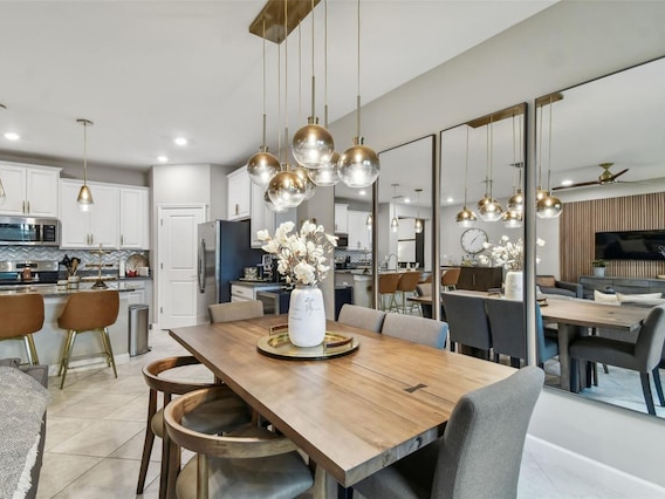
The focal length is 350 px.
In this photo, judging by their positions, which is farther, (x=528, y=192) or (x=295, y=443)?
(x=528, y=192)

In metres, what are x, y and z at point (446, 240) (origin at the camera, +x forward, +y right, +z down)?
(2.86, 0.93, -0.07)

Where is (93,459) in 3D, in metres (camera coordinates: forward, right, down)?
(2.12, -1.48, 1.30)

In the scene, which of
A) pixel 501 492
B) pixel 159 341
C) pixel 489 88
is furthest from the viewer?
pixel 159 341

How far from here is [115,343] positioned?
3930 mm

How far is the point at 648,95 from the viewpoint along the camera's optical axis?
1.81 meters

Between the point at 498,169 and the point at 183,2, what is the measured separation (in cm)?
235

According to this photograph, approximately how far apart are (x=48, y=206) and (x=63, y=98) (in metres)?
2.50

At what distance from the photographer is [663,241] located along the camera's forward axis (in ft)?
5.92

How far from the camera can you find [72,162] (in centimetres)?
558

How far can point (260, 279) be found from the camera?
4.90 meters

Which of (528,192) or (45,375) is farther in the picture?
(528,192)

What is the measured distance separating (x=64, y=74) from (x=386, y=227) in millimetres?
3151

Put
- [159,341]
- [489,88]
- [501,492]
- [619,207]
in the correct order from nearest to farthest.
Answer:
[501,492] → [619,207] → [489,88] → [159,341]

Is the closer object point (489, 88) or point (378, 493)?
point (378, 493)

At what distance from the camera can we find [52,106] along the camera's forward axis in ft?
11.7

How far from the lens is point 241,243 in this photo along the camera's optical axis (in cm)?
513

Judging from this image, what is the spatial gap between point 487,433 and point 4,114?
5231 millimetres

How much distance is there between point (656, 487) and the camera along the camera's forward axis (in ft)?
5.70

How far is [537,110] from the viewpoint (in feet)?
7.32

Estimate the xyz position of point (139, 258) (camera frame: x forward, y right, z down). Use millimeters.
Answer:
(6088, -3401, 155)

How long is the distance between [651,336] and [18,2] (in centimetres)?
407

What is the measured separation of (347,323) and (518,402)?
1.49 metres
